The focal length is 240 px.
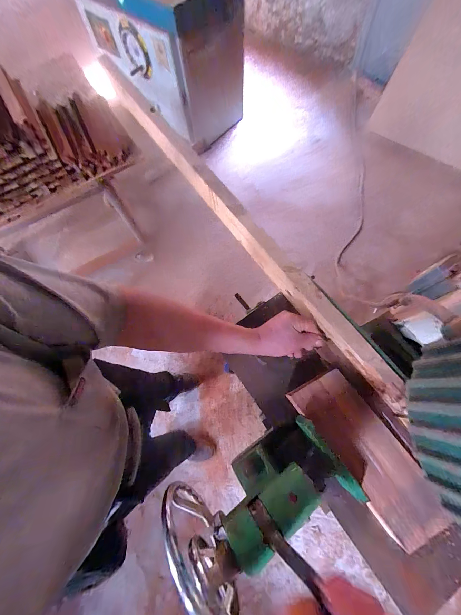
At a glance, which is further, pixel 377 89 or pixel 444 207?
pixel 377 89

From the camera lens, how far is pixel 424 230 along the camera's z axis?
1768 mm

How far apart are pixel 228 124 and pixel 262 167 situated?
0.393 m

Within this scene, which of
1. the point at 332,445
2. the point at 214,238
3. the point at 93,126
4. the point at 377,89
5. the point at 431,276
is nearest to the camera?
the point at 332,445

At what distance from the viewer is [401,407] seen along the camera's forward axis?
0.384 m

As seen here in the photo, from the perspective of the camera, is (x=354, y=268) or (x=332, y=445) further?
(x=354, y=268)

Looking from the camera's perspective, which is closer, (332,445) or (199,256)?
(332,445)

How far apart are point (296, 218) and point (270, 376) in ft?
5.220

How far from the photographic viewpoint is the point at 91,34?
1371 mm

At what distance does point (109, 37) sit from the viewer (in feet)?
4.132

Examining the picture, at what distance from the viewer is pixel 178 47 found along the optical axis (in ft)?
3.020

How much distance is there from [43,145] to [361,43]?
7.220ft

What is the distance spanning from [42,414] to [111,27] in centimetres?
179.7

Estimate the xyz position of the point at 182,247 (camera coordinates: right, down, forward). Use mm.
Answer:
(-328, -405, 1607)

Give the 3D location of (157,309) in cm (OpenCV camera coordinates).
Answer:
(-10.7, 0.4, 34.7)

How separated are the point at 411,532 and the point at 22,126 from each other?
1.214 metres

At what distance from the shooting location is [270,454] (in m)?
0.413

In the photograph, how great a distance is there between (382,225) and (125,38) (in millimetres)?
2010

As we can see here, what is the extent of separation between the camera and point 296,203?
5.796 feet

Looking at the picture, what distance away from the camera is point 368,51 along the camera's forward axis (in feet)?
5.383

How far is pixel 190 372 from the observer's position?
1.314 m

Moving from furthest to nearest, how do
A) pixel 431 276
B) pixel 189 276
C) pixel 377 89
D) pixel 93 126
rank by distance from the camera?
1. pixel 377 89
2. pixel 189 276
3. pixel 93 126
4. pixel 431 276

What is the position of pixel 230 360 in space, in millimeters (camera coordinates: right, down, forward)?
(0, 107, 473)
